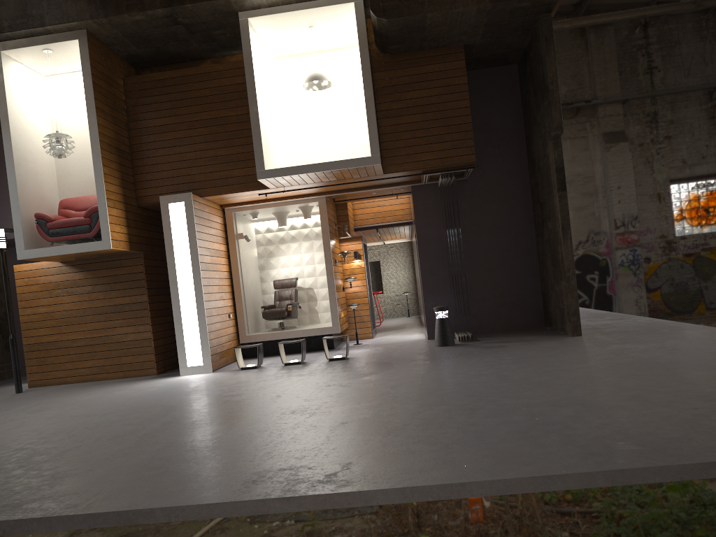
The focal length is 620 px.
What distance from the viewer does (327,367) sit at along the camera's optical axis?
31.2 feet

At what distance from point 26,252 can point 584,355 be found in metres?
8.68

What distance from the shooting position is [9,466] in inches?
204

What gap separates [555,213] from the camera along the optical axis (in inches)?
400

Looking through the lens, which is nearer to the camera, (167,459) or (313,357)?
(167,459)

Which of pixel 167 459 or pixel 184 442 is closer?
pixel 167 459

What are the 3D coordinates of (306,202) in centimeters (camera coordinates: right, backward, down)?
(-100, -1210, -190)

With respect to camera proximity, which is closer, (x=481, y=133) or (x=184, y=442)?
(x=184, y=442)

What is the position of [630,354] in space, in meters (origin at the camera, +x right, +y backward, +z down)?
(3.29, -7.49, 0.66)

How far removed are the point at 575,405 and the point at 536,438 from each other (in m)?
1.03

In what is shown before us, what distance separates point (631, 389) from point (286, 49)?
28.7 ft

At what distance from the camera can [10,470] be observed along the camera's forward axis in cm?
501

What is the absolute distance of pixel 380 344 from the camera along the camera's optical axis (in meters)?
12.3

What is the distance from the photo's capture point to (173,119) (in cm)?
1098

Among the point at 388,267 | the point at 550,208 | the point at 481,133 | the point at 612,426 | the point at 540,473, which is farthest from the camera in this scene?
the point at 388,267

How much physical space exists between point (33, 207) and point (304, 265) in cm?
552

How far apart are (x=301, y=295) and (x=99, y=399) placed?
19.1ft

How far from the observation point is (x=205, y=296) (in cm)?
1065

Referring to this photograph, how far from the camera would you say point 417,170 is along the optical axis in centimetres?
1067

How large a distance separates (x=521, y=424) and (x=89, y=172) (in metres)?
9.48

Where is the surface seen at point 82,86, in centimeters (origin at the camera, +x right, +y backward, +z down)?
(-496, -1114, -383)

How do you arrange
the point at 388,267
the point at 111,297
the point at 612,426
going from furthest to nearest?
the point at 388,267 > the point at 111,297 > the point at 612,426

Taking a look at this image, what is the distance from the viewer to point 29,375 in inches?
446
